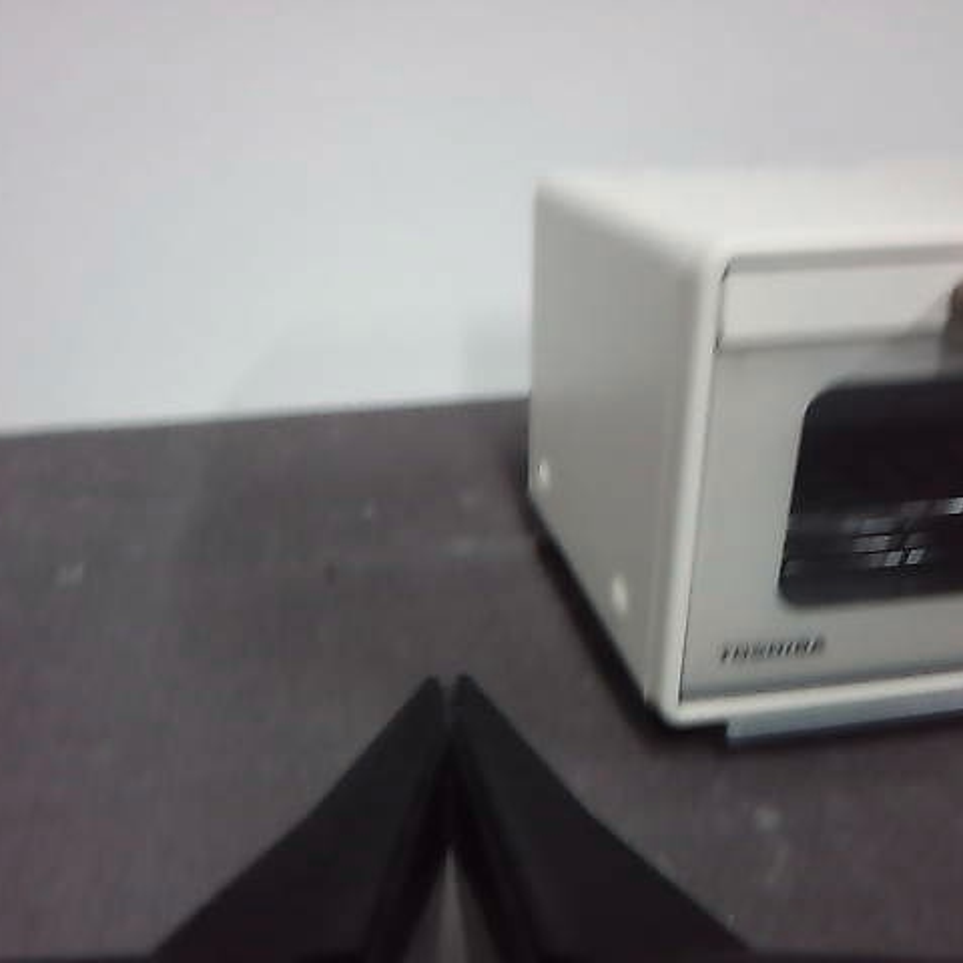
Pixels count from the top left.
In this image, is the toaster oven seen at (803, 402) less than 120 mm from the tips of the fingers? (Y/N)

N

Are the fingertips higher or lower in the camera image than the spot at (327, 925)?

higher

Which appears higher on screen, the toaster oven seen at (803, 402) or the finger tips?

the toaster oven seen at (803, 402)

